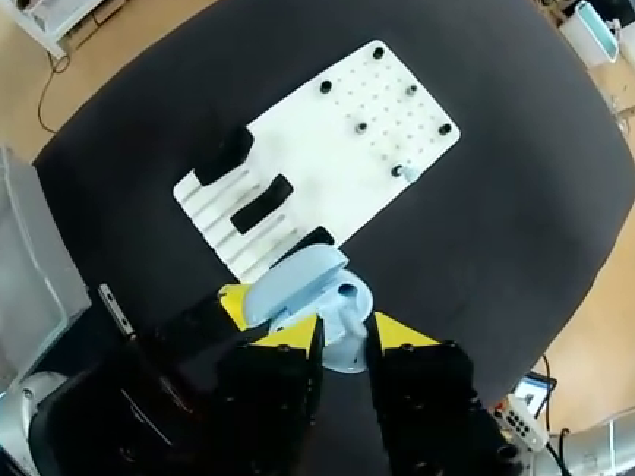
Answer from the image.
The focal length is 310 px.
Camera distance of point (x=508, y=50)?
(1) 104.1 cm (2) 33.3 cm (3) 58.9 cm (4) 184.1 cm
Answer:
(2)
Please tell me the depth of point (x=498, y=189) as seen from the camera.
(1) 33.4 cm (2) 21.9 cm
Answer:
(1)
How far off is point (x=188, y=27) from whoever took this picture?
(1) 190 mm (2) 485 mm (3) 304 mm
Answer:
(3)
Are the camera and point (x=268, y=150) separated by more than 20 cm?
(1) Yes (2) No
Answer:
(1)
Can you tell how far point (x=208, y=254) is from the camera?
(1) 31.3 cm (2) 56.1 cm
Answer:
(1)
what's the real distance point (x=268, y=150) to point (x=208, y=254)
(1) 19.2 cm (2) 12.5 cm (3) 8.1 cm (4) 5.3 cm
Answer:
(2)
